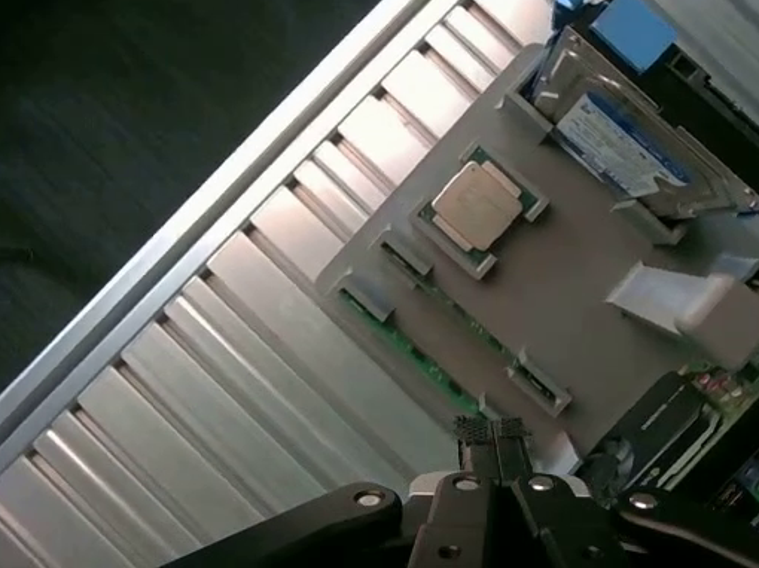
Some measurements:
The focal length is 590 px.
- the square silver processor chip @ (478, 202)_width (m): 0.050
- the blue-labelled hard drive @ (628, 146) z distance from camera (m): 0.267
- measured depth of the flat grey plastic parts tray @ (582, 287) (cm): 35.9
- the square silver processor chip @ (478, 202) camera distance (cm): 34.7
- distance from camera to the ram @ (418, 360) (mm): 342
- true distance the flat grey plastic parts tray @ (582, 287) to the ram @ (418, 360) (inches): 4.3
